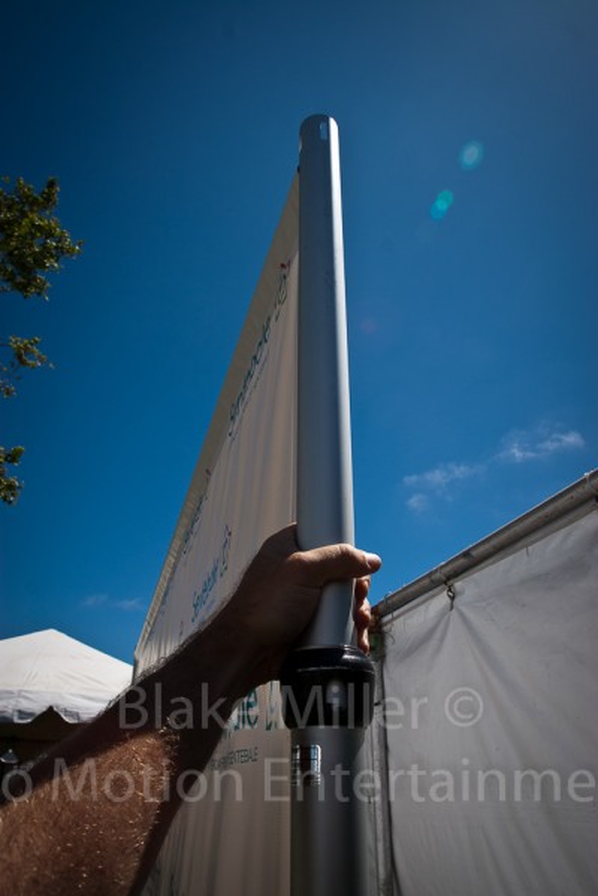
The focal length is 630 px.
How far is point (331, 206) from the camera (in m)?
0.693
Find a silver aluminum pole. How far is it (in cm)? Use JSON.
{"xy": [323, 521], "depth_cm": 53.8}
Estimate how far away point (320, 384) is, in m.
0.589
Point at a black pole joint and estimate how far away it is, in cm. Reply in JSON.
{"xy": [328, 687], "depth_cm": 48.1}
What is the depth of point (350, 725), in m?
0.486
